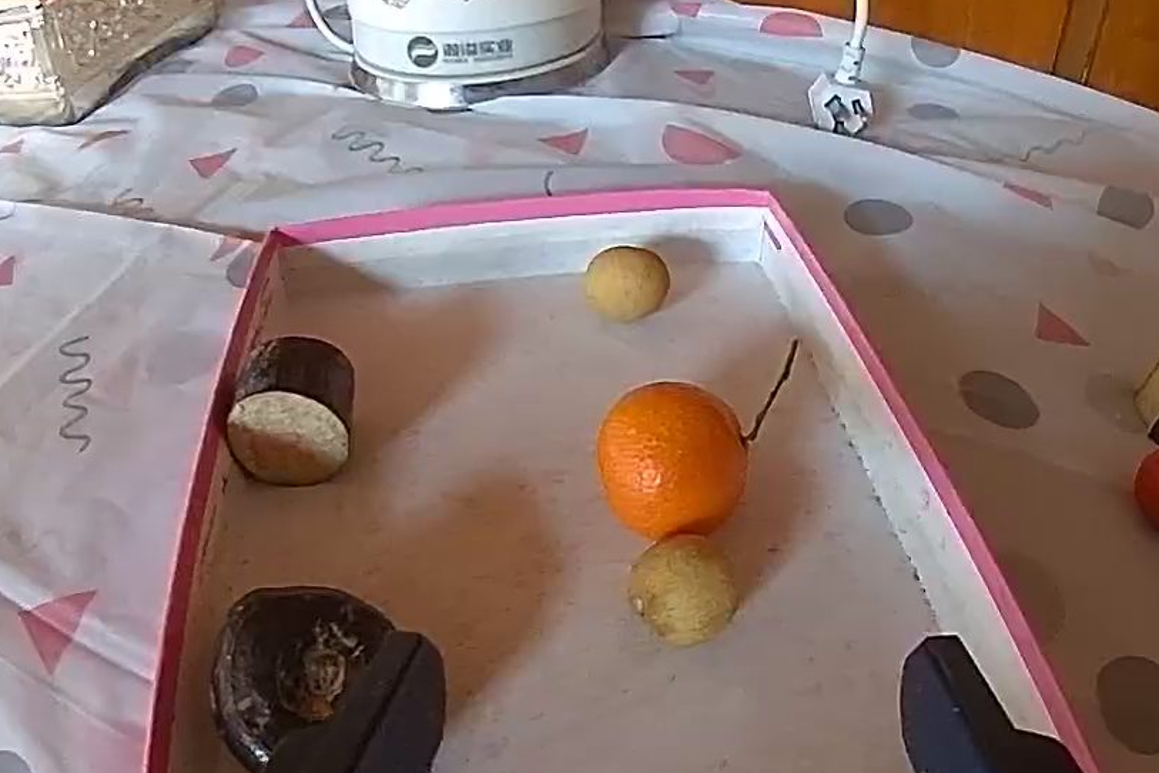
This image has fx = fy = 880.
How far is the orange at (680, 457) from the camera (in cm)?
21.4
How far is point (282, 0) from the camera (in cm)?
55.0
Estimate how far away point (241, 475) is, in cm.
22.5
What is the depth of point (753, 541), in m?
0.229
